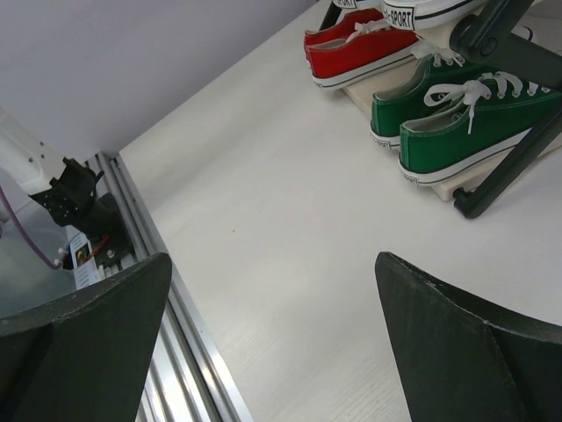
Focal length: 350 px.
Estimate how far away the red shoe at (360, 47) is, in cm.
55.5
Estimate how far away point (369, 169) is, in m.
0.50
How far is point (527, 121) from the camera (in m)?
0.38
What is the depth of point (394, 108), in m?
0.42
